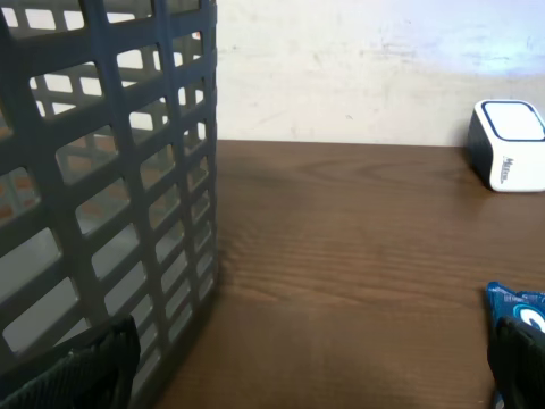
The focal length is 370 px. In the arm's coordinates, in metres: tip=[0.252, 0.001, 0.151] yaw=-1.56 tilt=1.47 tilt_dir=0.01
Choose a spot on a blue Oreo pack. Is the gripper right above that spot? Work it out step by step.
Blue Oreo pack: pixel (542, 308)
Where the gripper would land: below the picture
Error right in the picture ≈ 0.182 m
Error up in the picture ≈ 0.137 m
Picture right, in the arm's axes = (cos(yaw), sin(yaw)) = (cos(-1.56), sin(-1.56)) = (0.011, -1.000)
Picture up, in the arm's axes = (-sin(yaw), cos(yaw)) = (1.000, 0.011)
Move = error right × picture right + error up × picture up = 0.182 × (0.011, -1.000) + 0.137 × (1.000, 0.011) = (0.139, -0.180) m
Target = tip + move = (0.252, 0.001) + (0.139, -0.180) = (0.391, -0.179) m
Length of the move = √(0.139² + (-0.180)²) = 0.227 m
Lined up (within 0.02 m)? 0.227 ≥ 0.02, so no
